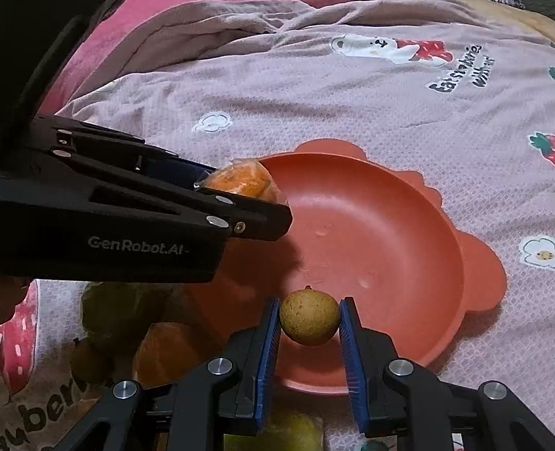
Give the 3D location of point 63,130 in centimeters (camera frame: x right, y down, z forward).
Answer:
(-9.3, -4.0, 10.8)

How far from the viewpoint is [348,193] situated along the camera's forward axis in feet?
0.616

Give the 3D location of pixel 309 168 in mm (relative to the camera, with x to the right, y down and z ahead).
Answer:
(20, -37, 200)

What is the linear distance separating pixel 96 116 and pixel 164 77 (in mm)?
94

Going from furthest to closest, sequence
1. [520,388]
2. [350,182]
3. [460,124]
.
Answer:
[460,124], [350,182], [520,388]

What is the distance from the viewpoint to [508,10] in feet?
2.558

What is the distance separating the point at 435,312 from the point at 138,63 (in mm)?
430

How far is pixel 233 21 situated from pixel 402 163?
0.341 metres

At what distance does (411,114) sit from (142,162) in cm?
21.3

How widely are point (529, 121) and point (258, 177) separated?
281 mm

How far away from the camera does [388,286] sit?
0.146 meters

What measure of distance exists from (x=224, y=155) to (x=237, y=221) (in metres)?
0.123

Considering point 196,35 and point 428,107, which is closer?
point 428,107

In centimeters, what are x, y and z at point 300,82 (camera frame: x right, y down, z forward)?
(2.0, -14.0, 28.4)

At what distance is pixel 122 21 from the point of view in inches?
14.37

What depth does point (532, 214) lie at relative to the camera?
0.152 m

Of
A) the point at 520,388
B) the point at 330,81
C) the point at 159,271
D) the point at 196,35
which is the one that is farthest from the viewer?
the point at 196,35

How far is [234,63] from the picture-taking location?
12.90 inches

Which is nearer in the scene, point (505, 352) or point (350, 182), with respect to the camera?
point (505, 352)

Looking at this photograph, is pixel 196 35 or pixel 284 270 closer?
pixel 284 270

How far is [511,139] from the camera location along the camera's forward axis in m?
0.208

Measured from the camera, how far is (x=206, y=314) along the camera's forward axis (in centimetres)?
13.9

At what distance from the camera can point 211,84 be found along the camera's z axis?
0.293 meters
